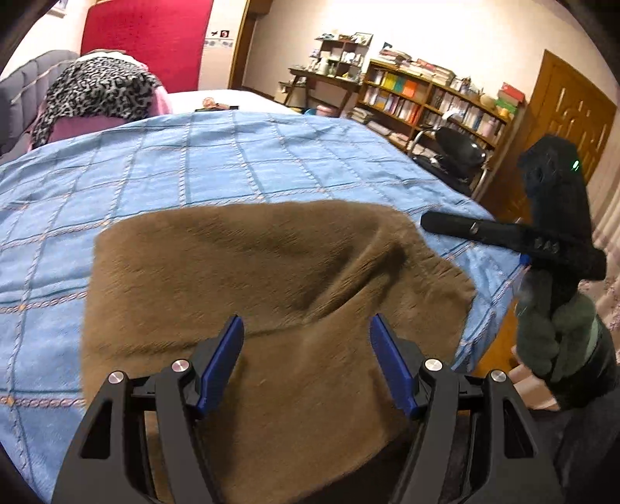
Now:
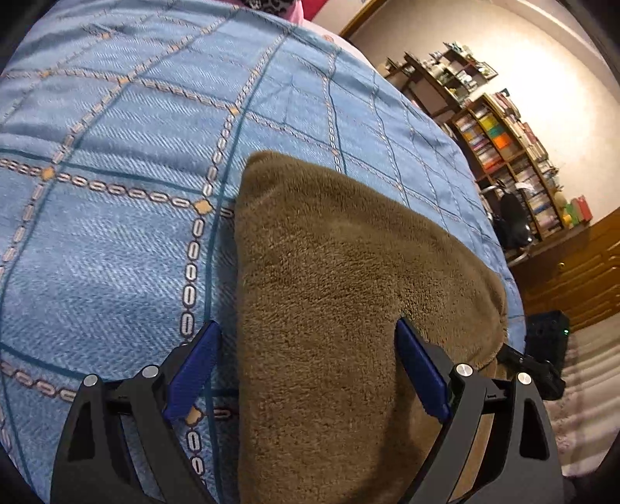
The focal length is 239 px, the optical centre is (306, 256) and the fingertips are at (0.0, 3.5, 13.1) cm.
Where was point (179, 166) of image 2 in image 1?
[78, 276]
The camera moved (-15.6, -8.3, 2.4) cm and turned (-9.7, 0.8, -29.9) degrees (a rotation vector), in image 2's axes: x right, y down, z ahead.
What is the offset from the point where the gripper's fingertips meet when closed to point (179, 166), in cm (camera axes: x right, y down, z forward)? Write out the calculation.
Same point in image 1: (78, 276)
Lens distortion: too large to triangulate
Depth by eye ≈ 15.4 cm
Right of the camera ≈ -9.7 cm
Down from the camera ≈ -6.8 cm
Offset = (right, down, depth) - fingertips = (-9.7, -6.8, 15.4) - (0.0, 3.5, 13.1) = (-9.7, -10.3, 2.3) cm
Would the fingertips close on that exact spot? no
